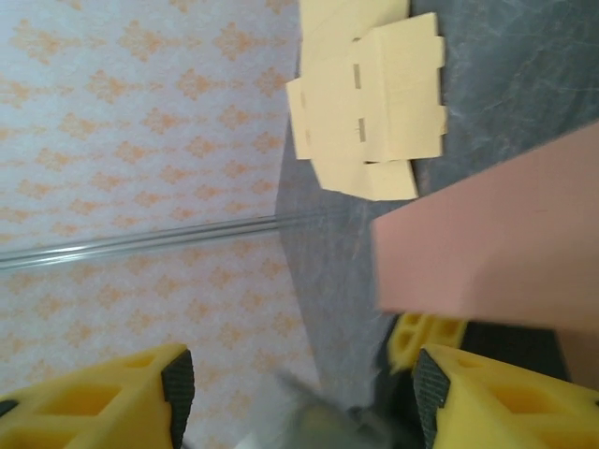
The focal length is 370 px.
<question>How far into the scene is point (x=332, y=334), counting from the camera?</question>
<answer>0.592 m from the camera.</answer>
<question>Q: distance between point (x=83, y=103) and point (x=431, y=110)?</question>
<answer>Around 0.523 m.</answer>
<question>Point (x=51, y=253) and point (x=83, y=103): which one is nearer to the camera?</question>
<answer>Point (x=83, y=103), it seems.</answer>
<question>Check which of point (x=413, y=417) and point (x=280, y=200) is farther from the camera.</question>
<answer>Point (x=280, y=200) is further.</answer>
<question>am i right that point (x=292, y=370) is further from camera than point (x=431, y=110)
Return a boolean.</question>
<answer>true</answer>
